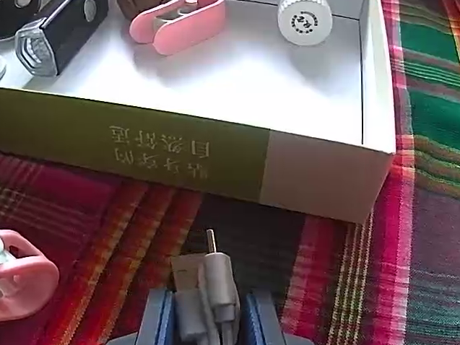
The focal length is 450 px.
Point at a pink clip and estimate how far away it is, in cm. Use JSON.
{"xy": [193, 17], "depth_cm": 20.1}
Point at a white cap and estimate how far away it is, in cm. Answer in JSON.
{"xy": [305, 14], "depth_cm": 19.7}
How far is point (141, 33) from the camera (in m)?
0.207
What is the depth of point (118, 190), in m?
0.158
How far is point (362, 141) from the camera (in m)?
0.169
